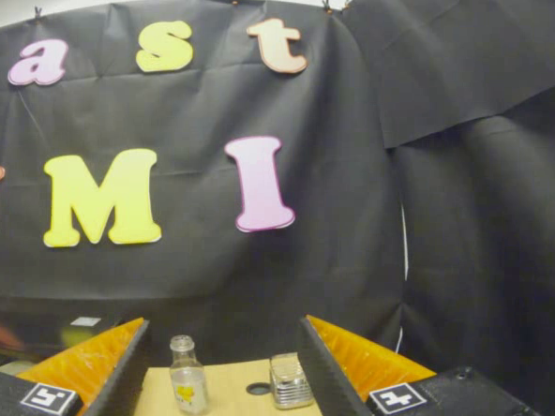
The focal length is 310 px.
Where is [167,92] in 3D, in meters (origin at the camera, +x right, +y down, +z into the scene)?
(-0.312, -0.391, 0.786)

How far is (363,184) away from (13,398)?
903 millimetres

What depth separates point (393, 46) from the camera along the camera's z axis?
0.77 m

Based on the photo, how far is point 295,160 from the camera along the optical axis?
2.749ft

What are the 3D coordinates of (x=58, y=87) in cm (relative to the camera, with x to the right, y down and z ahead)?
(-66.5, -44.0, 68.9)

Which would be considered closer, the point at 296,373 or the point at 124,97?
the point at 296,373

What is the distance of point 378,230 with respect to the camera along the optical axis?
857mm

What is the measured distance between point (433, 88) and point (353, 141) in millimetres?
314

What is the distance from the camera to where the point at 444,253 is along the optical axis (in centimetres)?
72.0

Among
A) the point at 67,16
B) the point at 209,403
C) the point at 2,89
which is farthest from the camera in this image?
the point at 67,16

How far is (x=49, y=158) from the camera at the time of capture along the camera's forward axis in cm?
67.0

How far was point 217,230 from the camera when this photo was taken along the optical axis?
775 millimetres

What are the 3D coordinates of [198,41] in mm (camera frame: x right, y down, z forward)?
(-235, -629, 834)

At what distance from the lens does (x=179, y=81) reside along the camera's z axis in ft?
2.62

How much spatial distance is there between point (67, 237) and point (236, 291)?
49.4 centimetres

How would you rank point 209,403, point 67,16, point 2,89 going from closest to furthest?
point 209,403, point 2,89, point 67,16

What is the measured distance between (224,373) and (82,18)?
1.37 meters

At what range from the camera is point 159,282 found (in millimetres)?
722

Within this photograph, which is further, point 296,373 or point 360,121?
point 360,121

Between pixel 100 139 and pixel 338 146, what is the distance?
697 mm

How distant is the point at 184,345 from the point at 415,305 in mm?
692

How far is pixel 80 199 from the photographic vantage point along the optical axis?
0.69 m

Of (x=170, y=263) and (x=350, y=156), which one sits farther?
(x=350, y=156)
